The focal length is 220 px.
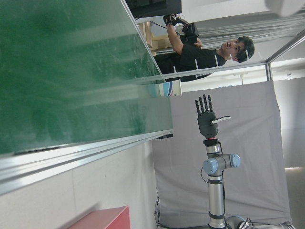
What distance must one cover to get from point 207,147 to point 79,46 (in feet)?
3.77

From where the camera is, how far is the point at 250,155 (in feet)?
5.08

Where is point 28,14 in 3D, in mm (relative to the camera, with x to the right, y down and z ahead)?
(-82, -65, 143)

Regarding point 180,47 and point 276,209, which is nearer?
point 276,209

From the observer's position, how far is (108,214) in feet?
1.84

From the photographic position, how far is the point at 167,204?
1.65 meters

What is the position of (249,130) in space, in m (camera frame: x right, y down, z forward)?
(0.681, 0.113, 1.552)

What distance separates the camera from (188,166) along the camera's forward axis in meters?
1.62

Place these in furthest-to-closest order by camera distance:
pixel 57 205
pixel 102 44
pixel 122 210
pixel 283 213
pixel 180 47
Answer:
pixel 180 47
pixel 283 213
pixel 122 210
pixel 57 205
pixel 102 44

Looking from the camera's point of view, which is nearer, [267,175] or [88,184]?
[88,184]

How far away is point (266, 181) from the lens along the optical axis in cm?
152.7

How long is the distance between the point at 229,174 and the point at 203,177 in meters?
0.18

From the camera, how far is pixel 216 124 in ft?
4.20

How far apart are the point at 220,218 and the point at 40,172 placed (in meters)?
1.19

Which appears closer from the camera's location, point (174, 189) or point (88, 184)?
point (88, 184)

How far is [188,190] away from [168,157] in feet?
0.94

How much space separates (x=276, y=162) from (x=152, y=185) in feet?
2.87

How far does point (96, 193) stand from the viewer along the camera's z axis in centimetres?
67.0

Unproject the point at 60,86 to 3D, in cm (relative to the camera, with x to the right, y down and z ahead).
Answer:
(-7.2, -2.2, 17.0)

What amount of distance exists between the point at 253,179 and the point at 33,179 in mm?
1662

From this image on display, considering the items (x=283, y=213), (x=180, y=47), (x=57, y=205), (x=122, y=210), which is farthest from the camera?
(x=180, y=47)

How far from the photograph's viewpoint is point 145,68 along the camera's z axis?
0.58m

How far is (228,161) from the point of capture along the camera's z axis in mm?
1171
